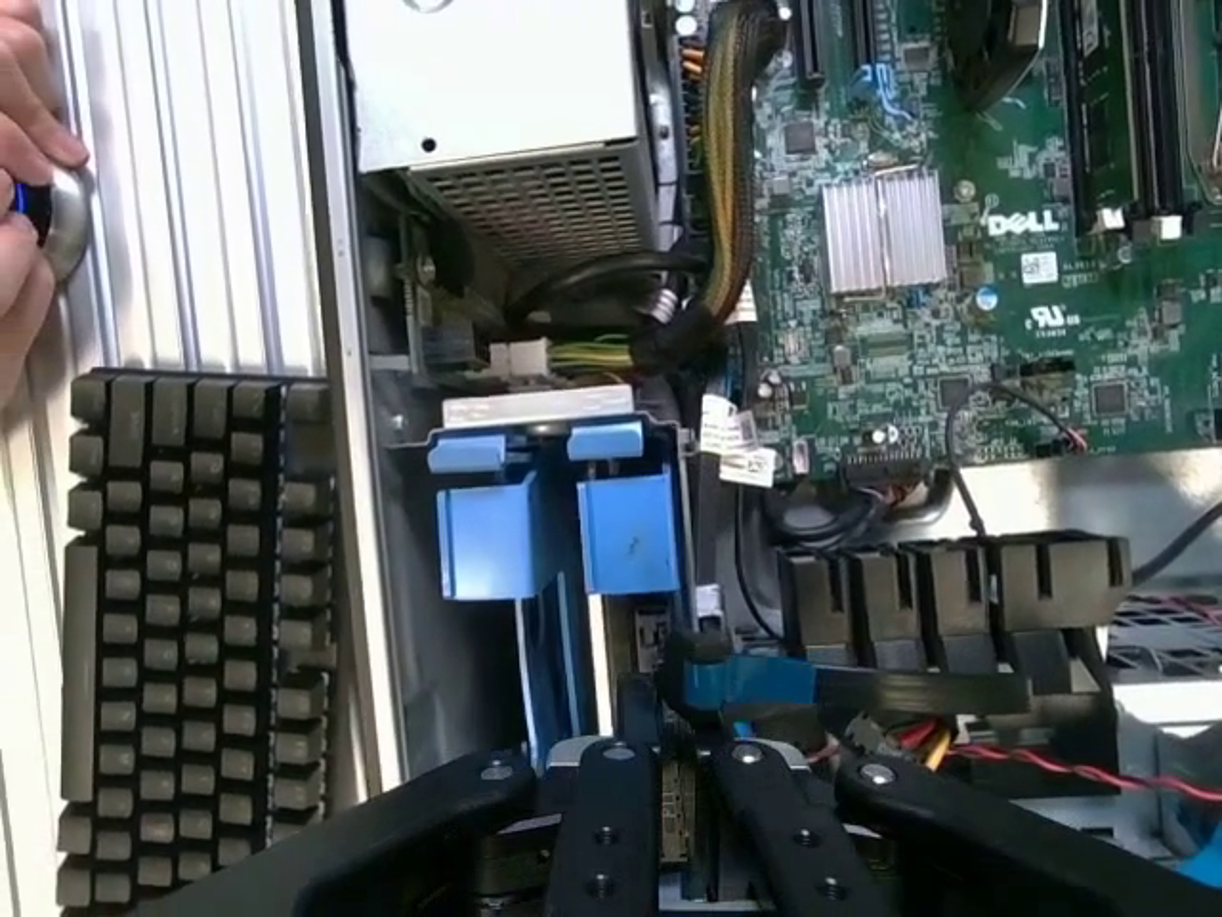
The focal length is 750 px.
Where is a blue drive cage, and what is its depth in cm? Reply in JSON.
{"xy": [552, 524], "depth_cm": 19.6}
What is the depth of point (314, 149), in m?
0.164
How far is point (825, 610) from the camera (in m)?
0.231
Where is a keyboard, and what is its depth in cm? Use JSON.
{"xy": [193, 631], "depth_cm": 32.1}
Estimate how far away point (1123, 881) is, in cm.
7.6
